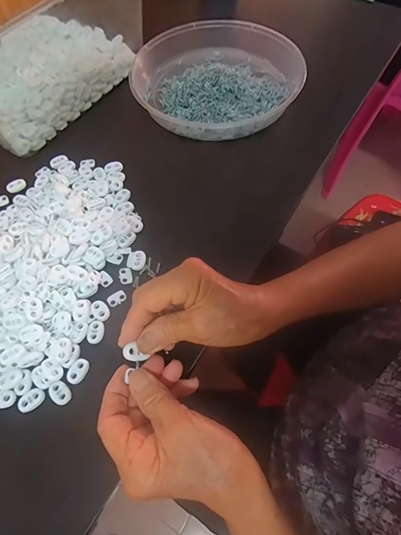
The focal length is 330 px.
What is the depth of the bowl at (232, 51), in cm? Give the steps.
Edge pixels: (128, 80), (305, 80)
Physical span ≈ 25.2 cm
Apparent span = 305 - 128 = 177 px
Depth = focal length × physical span / apparent span = 330 × 25.2 / 177 = 47.0 cm
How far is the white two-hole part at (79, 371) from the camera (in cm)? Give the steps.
Edge pixels: (86, 359), (70, 383)
Physical span ≈ 2.6 cm
Apparent span = √((86 - 70)² + (383 - 359)²) = 29 px
Depth = focal length × physical span / apparent span = 330 × 2.6 / 29 = 29.6 cm
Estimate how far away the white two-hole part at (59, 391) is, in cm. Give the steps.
Edge pixels: (52, 384), (67, 403)
Physical span ≈ 2.1 cm
Apparent span = √((67 - 52)² + (403 - 384)²) = 24 px
Depth = focal length × physical span / apparent span = 330 × 2.1 / 24 = 28.9 cm
